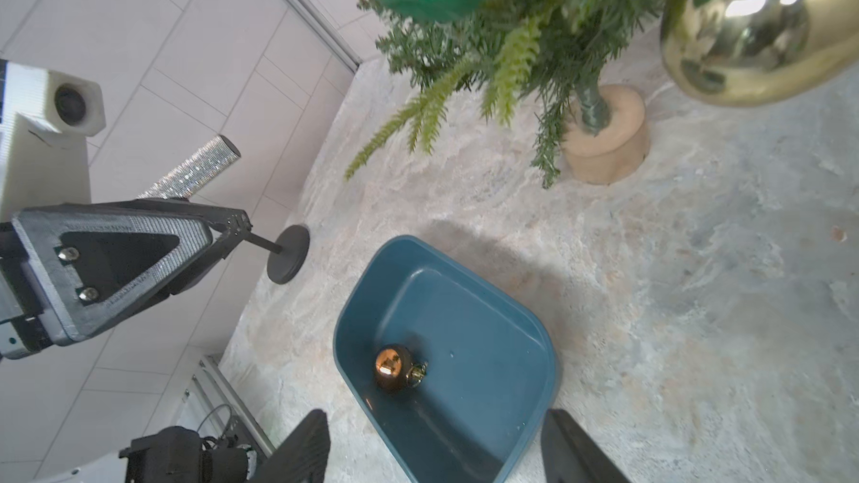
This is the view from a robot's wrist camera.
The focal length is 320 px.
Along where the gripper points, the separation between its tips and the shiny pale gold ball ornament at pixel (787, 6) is 0.05 meters.
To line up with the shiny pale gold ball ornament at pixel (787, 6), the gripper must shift right.
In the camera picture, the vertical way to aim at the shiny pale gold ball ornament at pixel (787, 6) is up.
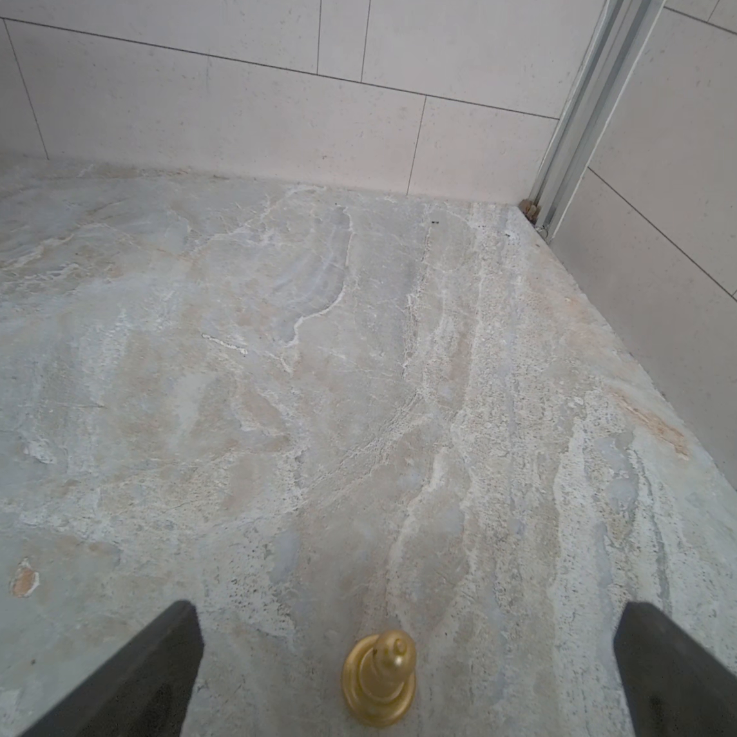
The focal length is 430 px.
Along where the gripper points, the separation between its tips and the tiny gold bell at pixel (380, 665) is 0.02 meters.
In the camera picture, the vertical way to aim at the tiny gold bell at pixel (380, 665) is down.
